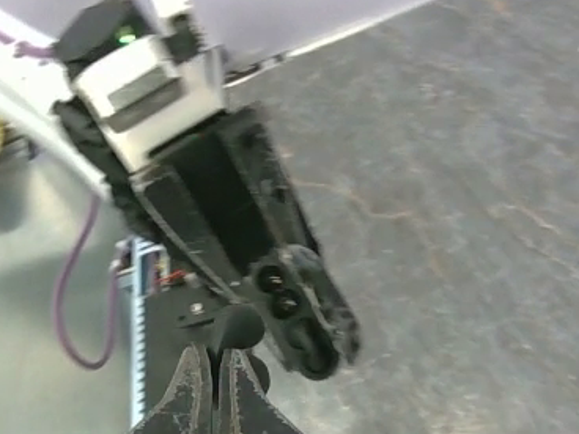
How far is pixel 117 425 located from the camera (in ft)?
1.889

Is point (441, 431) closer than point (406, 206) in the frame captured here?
Yes

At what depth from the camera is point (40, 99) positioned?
1.463 feet

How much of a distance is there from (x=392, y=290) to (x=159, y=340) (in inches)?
9.33

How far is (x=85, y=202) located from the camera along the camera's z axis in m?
0.774

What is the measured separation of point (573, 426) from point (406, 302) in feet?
0.534

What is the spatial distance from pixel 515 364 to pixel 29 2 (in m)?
0.681

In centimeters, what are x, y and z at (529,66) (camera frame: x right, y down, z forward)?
(23.8, -14.8, 65.8)

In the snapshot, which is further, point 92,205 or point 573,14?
point 92,205

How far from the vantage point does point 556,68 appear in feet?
2.117

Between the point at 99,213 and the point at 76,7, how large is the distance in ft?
0.850

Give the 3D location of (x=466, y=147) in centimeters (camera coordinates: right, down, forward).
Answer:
(17.1, -6.6, 63.0)

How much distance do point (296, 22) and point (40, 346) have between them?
0.520 metres

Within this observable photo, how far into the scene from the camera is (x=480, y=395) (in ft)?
1.609

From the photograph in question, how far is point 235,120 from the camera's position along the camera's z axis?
31.4cm

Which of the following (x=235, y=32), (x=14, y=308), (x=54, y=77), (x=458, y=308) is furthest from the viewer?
(x=235, y=32)

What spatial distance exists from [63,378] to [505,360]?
0.439 metres

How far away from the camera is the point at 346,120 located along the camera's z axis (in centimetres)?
70.2

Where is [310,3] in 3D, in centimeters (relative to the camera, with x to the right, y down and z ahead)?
(2.5, -26.8, 81.5)

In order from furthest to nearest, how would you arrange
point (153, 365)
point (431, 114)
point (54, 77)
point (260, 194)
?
point (431, 114) → point (153, 365) → point (54, 77) → point (260, 194)

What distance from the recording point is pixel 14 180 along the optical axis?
0.852 meters

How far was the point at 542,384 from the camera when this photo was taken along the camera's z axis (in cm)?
48.1

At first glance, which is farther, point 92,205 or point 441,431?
point 92,205
